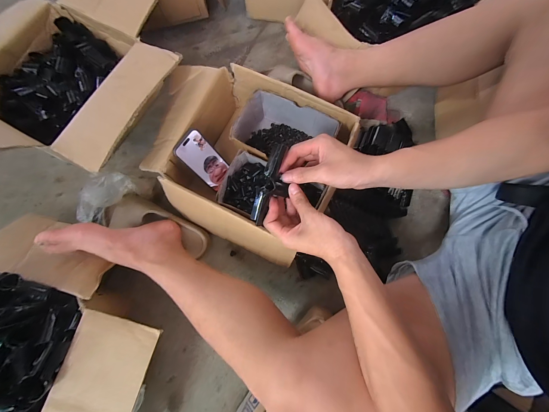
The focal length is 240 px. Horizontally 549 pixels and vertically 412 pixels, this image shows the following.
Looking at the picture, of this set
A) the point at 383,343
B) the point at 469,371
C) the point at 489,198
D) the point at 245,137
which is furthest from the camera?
the point at 245,137

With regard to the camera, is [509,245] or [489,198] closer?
[509,245]

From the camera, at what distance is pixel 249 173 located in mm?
519

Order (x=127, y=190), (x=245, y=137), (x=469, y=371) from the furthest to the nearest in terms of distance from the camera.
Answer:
(x=245, y=137)
(x=127, y=190)
(x=469, y=371)

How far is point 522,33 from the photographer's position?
363mm

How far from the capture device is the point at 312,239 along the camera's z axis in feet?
1.076

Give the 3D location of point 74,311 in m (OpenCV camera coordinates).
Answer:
(-0.348, 0.183, 0.420)

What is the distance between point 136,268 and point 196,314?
0.510 ft

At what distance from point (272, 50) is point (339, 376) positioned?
31.01 inches

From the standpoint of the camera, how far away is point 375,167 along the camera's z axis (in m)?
0.326

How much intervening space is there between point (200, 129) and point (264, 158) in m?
0.163

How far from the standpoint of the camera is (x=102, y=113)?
489 mm

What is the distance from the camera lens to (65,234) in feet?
1.357

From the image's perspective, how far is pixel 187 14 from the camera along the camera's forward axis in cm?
71.8

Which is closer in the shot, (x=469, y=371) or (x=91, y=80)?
(x=469, y=371)

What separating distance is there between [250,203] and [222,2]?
2.208ft

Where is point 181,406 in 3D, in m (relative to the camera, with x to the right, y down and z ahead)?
(-0.187, 0.405, 0.488)

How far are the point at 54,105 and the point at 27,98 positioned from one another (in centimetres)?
4.8

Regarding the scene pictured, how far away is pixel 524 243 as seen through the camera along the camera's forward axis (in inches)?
12.89

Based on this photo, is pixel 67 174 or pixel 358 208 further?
pixel 67 174

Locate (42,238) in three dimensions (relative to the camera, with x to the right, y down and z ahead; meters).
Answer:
(-0.384, 0.053, 0.399)

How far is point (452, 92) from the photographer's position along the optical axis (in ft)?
1.918

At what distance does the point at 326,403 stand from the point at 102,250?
0.430m
